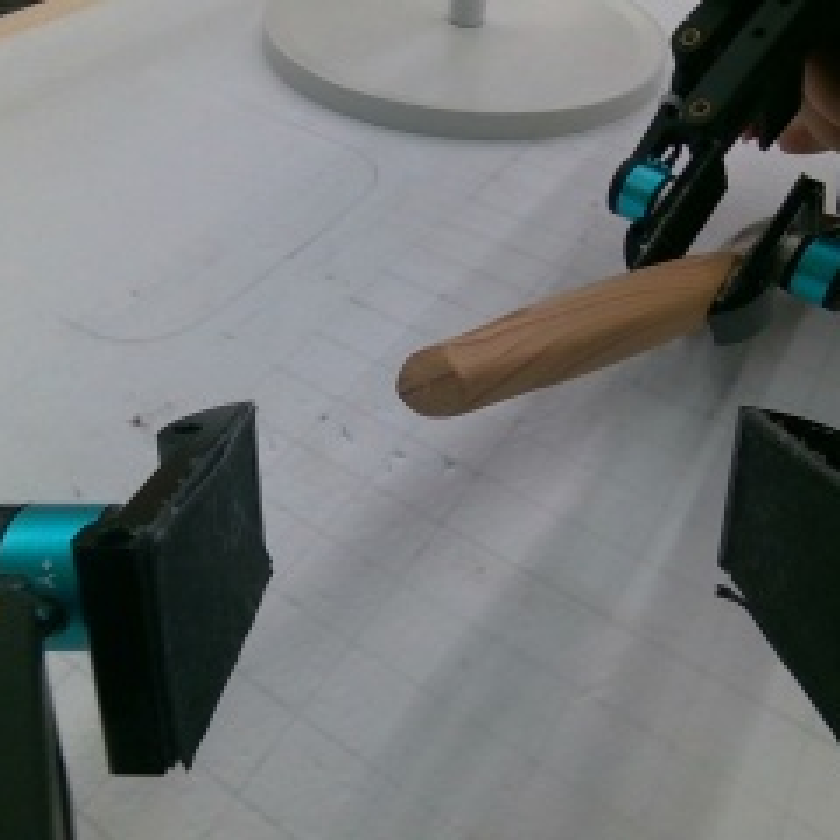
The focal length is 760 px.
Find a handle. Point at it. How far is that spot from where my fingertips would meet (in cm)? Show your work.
Where the fingertips would meet: pixel (485, 469), depth ≈ 11.4 cm
Handle: pixel (603, 323), depth ≈ 15.7 cm
Ahead = object depth - fingertip depth = 15.7 - 11.4 = 4.3 cm
Right of the fingertips ≈ 2.8 cm
Down from the fingertips ≈ -2.7 cm
Total distance = √(ahead² + right² + down²) = √(4.3² + 2.8² + (-2.7)²) = 5.8 cm
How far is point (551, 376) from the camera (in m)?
0.151
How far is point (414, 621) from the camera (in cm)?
18.0
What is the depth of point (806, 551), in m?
0.088
